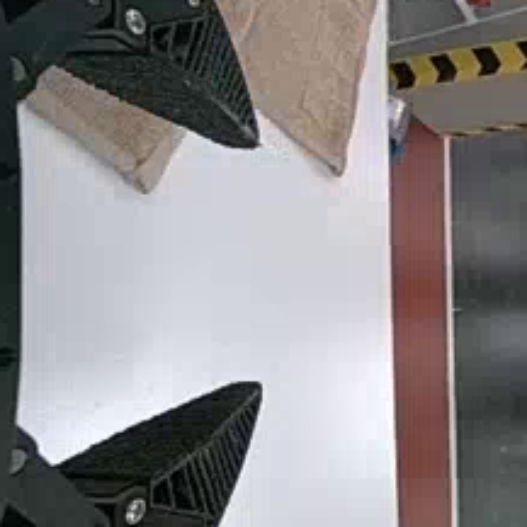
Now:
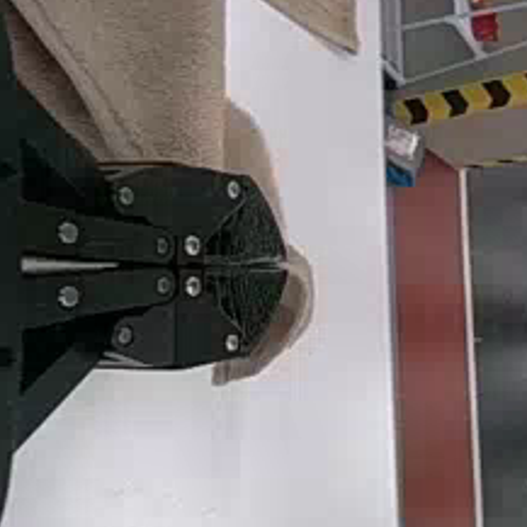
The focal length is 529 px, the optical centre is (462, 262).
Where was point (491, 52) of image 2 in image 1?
[483, 17]
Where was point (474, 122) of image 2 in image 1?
[462, 89]
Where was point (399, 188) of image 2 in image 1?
hidden
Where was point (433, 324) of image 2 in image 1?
[414, 292]
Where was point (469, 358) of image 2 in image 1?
[448, 324]
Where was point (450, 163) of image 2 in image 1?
[435, 131]
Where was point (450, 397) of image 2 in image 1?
[429, 364]
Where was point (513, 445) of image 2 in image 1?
[488, 411]
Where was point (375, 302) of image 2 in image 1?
[380, 297]
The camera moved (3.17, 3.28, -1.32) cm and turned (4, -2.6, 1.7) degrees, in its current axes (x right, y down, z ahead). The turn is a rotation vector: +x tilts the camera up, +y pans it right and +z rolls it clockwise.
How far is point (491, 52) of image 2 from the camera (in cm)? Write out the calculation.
Match in image 1: (483, 17)
Lens distortion: small
Without the rotation = (483, 17) rotated by (-4, 2.6, -1.7) degrees = (500, 59)
Disparity in x = 500 − 491 = 9 px, too small to triangulate
Depth by eye ≈ 215.6 cm
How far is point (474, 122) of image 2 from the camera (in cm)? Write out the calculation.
Match in image 1: (462, 89)
Lens distortion: small
Without the rotation = (462, 89) rotated by (-4, 2.6, -1.7) degrees = (481, 129)
Disparity in x = 481 − 474 = 7 px, too small to triangulate
Depth by eye ≈ 243.1 cm
